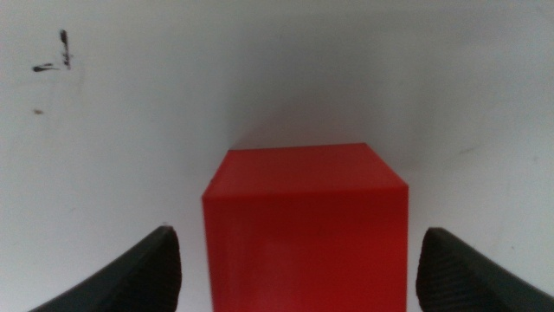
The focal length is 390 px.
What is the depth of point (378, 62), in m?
0.135
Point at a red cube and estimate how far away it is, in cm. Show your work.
Location: (306, 204)
Edges: (205, 227), (407, 227)
Size in pixels = 407 - 205 = 202 px
Actual size: about 4.9 cm
Distance from the camera = focal length * actual size / size in pixels = 390 * 4.9 / 202 = 9.5 cm
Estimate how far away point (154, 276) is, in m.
0.099
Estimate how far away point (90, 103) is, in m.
0.136
